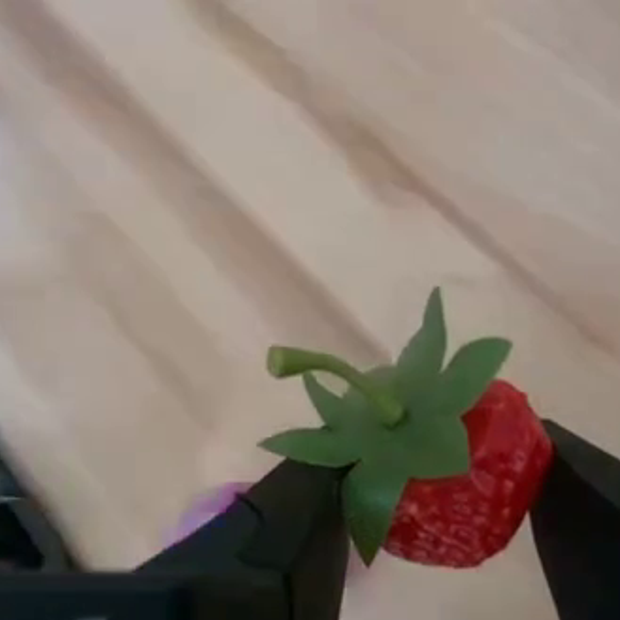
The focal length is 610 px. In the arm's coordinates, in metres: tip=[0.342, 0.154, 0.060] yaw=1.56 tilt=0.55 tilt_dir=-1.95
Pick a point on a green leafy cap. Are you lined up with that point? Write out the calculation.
Green leafy cap: pixel (391, 434)
Going straight down, the gripper lands at: (543, 373)
Error right in the picture ~ 0.002 m
Error up in the picture ~ 0.009 m (measured parallel to the ground, though from here the point appears below the landing spot)
Picture right, in the arm's axes = (cos(yaw), sin(yaw)) = (cos(1.56), sin(1.56)) = (0.011, 1.000)
Picture up, in the arm's axes = (-sin(yaw), cos(yaw)) = (-1.000, 0.011)
Move = error right * picture right + error up * picture up = 0.002 * (0.011, 1.000) + 0.009 * (-1.000, 0.011) = (-0.009, 0.002) m
Goal = tip + move = (0.342, 0.154) + (-0.009, 0.002) = (0.333, 0.156) m
Length of the move = sqrt((-0.009)**2 + 0.002**2) = 0.009 m
Lined up (within 0.02 m)? 0.009 < 0.02, so yes
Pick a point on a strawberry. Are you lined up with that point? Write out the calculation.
Strawberry: pixel (434, 436)
Going straight down, the gripper lands at: (543, 373)
Error right in the picture ~ 0.009 m (measured parallel to the ground, though from here the point appears left of the landing spot)
Error up in the picture ~ 0.010 m (measured parallel to the ground, though from here the point appears below the landing spot)
Picture right, in the arm's axes = (cos(yaw), sin(yaw)) = (cos(1.56), sin(1.56)) = (0.011, 1.000)
Picture up, in the arm's axes = (-sin(yaw), cos(yaw)) = (-1.000, 0.011)
Move = error right * picture right + error up * picture up = 0.009 * (0.011, 1.000) + 0.010 * (-1.000, 0.011) = (-0.010, 0.009) m
Goal = tip + move = (0.342, 0.154) + (-0.010, 0.009) = (0.332, 0.163) m
Length of the move = sqrt((-0.010)**2 + 0.009**2) = 0.013 m
Lined up (within 0.02 m)? 0.013 < 0.02, so yes
